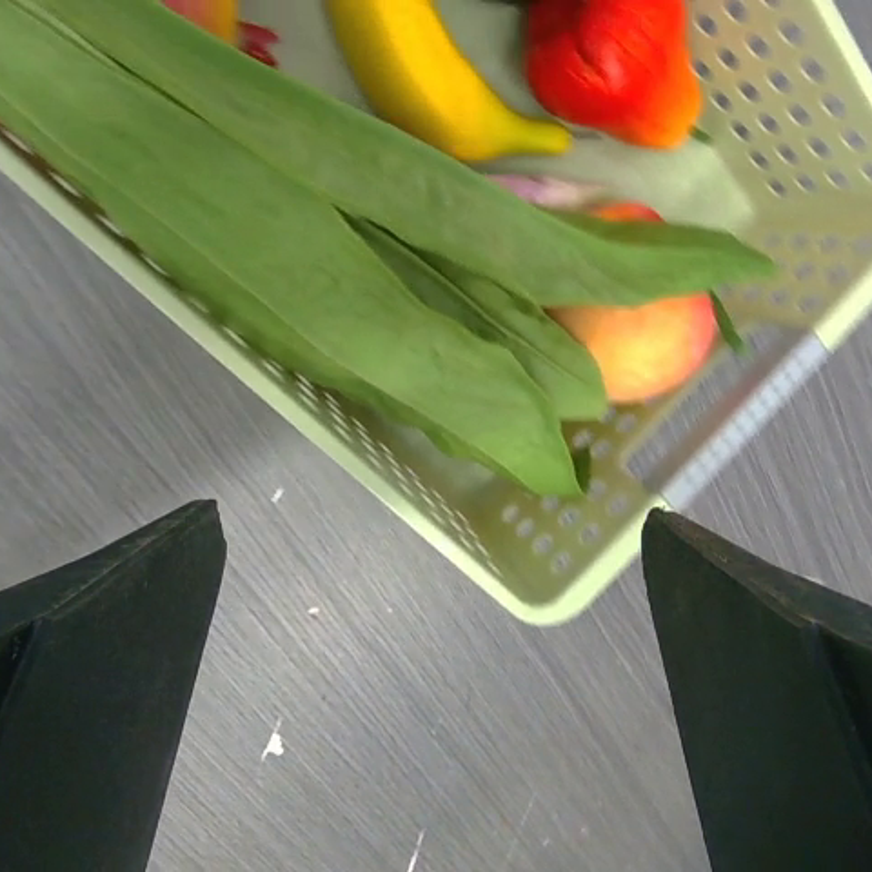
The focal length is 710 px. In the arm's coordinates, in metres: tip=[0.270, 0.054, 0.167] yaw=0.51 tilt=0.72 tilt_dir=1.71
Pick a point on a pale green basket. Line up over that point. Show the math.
Pale green basket: pixel (811, 171)
Where the gripper would land: (355, 436)
Offset right in the image ~ 0.182 m
Offset up in the image ~ 0.093 m
Image right, in the arm's axes = (cos(yaw), sin(yaw)) = (cos(0.51), sin(0.51)) = (0.873, 0.488)
Image up, in the arm's axes = (-sin(yaw), cos(yaw)) = (-0.488, 0.873)
Move = offset right * image right + offset up * image up = 0.182 * (0.873, 0.488) + 0.093 * (-0.488, 0.873) = (0.114, 0.170) m
Goal = tip + move = (0.270, 0.054) + (0.114, 0.170) = (0.384, 0.224) m
Distance to move = sqrt(0.114**2 + 0.170**2) = 0.205 m
Lined up already (within 0.02 m)? 0.205 >= 0.02, so no
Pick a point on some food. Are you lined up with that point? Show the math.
Food: pixel (609, 64)
Where the gripper would land: (355, 436)
Offset right in the image ~ 0.091 m
Offset up in the image ~ 0.121 m
Image right, in the arm's axes = (cos(yaw), sin(yaw)) = (cos(0.51), sin(0.51)) = (0.873, 0.488)
Image up, in the arm's axes = (-sin(yaw), cos(yaw)) = (-0.488, 0.873)
Move = offset right * image right + offset up * image up = 0.091 * (0.873, 0.488) + 0.121 * (-0.488, 0.873) = (0.020, 0.150) m
Goal = tip + move = (0.270, 0.054) + (0.020, 0.150) = (0.290, 0.204) m
Distance to move = sqrt(0.020**2 + 0.150**2) = 0.151 m
Lined up (within 0.02 m)? 0.151 >= 0.02, so no
